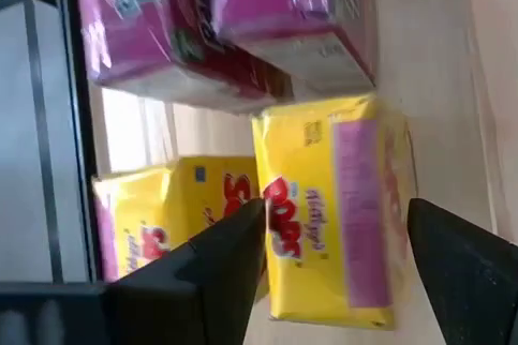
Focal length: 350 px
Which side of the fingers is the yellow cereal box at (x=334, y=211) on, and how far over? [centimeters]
left by 0.3
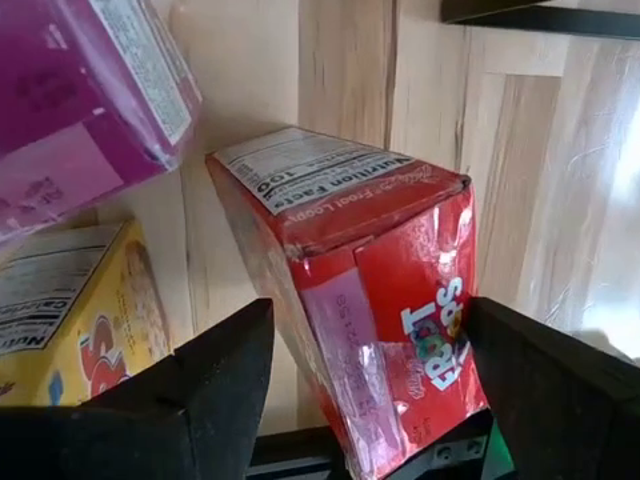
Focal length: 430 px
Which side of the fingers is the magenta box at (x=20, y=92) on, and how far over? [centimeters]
left by 5.7
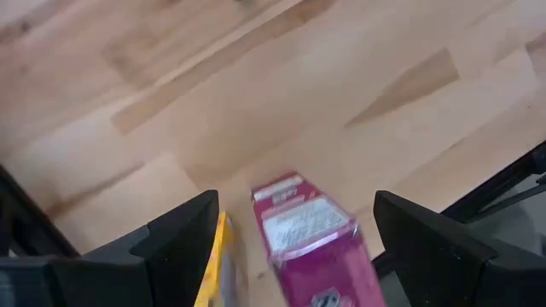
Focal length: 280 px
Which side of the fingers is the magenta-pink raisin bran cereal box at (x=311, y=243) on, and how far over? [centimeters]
right by 0.6
